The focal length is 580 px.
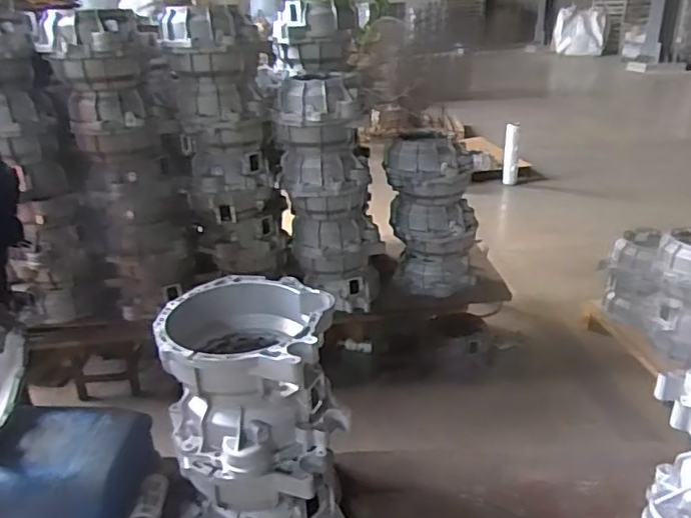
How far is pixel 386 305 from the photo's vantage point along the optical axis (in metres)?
2.535

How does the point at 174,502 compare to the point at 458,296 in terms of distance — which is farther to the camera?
the point at 458,296

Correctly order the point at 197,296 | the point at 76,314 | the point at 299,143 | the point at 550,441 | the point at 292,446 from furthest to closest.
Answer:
the point at 76,314, the point at 299,143, the point at 550,441, the point at 197,296, the point at 292,446

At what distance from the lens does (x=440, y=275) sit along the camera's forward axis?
2.488 meters

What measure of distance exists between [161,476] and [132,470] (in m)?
0.091

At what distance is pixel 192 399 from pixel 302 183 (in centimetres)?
114.5

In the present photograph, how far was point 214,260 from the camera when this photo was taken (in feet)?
7.846

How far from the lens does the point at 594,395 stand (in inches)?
92.55

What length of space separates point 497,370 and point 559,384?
273mm

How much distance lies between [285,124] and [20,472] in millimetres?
1356

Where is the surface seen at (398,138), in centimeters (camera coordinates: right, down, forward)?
(21.2, -48.8, 234.2)

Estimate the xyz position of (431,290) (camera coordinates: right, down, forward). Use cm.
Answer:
(36.5, 13.4, 246.9)

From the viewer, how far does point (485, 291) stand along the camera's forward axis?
8.660 feet

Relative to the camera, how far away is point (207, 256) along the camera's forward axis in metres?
2.368

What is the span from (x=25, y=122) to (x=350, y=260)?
1260mm

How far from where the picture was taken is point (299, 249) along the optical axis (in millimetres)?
2295

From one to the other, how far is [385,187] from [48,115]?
146.4cm

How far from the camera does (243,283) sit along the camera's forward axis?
4.412 ft

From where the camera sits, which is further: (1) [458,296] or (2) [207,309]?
(1) [458,296]

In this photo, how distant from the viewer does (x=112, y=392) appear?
2583mm

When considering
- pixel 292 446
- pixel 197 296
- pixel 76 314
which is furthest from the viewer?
pixel 76 314

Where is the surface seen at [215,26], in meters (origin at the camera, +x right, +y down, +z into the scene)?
(-0.442, -0.794, 1.976)

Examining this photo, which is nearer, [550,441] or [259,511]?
[259,511]
